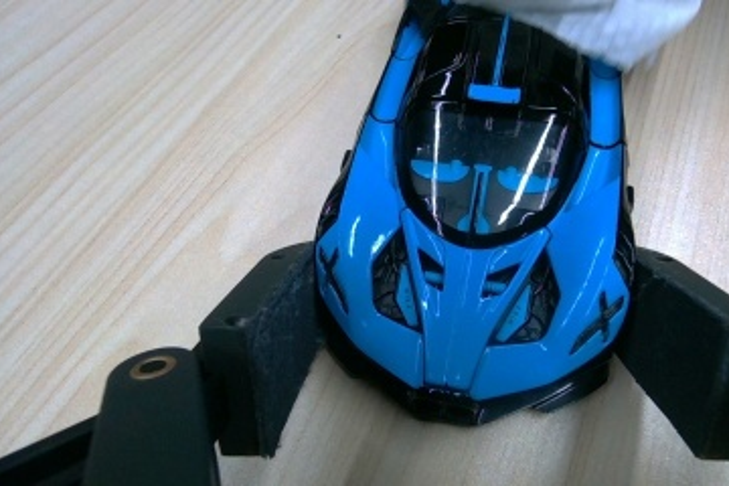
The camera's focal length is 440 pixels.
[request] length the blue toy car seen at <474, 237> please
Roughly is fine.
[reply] about 9 centimeters
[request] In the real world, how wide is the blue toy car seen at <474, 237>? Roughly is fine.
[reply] about 6 centimeters
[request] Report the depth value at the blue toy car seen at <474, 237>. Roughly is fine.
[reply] about 8 centimeters
